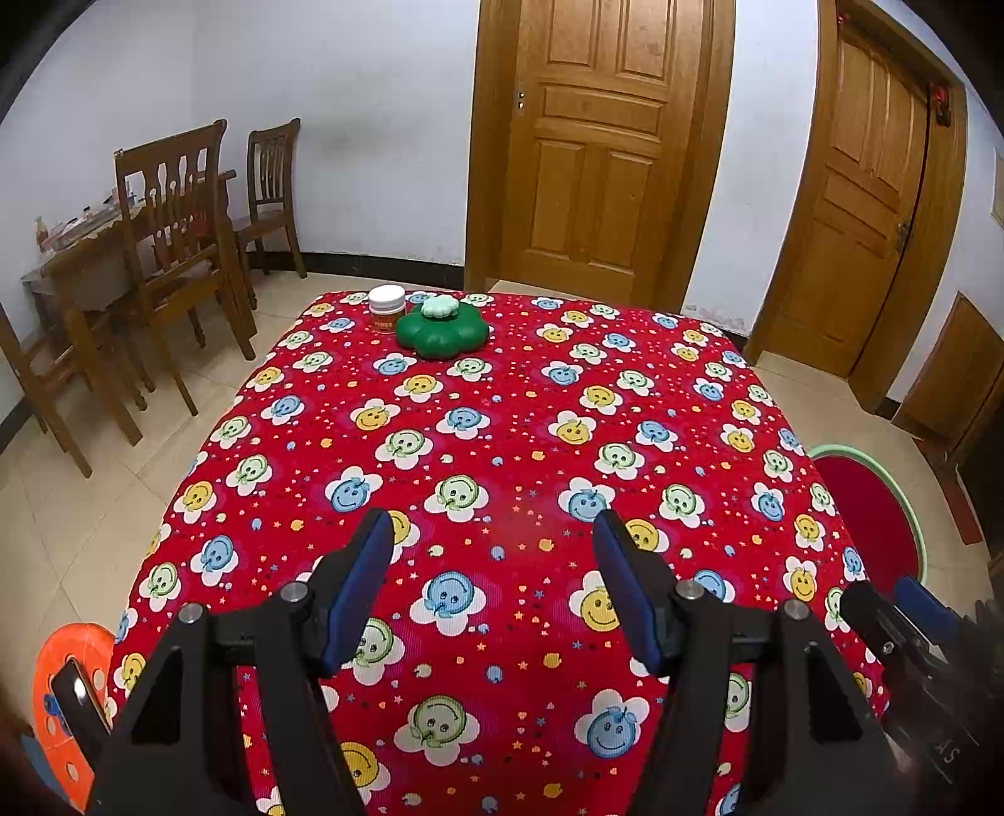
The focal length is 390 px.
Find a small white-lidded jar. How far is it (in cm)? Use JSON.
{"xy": [384, 299], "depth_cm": 37.9}
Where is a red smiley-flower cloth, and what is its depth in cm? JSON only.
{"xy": [493, 687], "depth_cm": 15.9}
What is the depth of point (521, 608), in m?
0.193
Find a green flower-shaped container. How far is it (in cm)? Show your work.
Location: (437, 338)
Endpoints: (395, 337), (487, 327)
Size in pixels = √((487 - 395)² + (337 - 327)²) = 93 px
Real size ≈ 9.3 cm
Depth = focal length × real size / size in pixels = 390 × 9.3 / 93 = 39.0 cm
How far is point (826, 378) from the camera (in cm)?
152.3
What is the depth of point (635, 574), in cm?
8.1
